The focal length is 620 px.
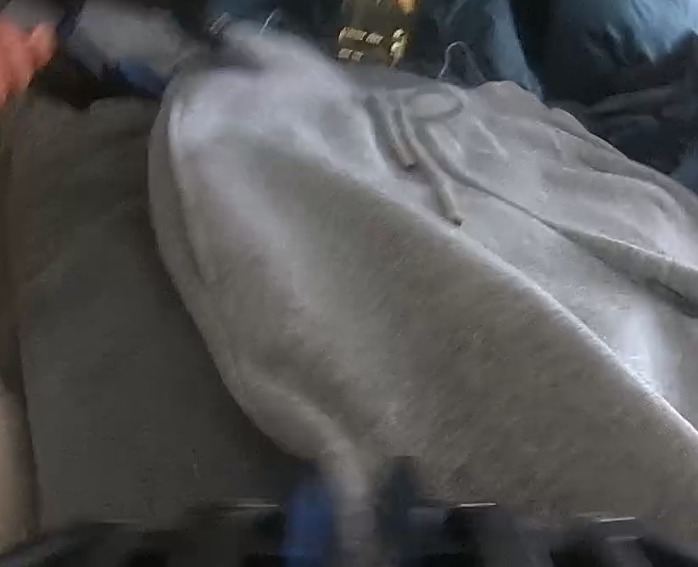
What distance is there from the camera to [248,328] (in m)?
0.169

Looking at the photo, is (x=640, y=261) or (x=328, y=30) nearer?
(x=640, y=261)

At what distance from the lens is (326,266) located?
0.587 feet

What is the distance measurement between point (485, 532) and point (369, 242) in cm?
10.8

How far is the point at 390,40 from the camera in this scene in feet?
1.966

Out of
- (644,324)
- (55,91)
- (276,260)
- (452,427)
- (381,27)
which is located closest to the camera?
(452,427)

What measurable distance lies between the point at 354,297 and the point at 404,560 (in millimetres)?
90

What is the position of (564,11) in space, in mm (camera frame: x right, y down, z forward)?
(255, -328, 681)

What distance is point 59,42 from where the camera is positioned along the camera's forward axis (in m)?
0.271

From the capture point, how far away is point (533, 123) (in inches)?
18.13

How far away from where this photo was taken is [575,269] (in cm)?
27.6

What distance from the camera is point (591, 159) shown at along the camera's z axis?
461 millimetres

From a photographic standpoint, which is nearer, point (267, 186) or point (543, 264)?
point (267, 186)

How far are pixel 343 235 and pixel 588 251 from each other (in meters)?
0.162

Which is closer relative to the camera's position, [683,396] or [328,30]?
[683,396]

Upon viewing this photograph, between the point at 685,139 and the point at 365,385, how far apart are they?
526mm

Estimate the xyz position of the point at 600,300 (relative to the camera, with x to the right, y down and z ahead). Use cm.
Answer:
(10.6, 0.6, 25.5)

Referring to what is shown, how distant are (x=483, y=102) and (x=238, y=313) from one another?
14.58 inches

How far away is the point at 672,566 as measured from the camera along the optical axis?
72 mm

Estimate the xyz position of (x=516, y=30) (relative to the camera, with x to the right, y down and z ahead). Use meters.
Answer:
(0.200, -0.307, 0.704)

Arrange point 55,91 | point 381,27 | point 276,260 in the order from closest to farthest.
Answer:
1. point 276,260
2. point 55,91
3. point 381,27

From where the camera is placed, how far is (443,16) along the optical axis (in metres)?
0.640

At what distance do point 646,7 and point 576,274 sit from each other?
0.575 metres
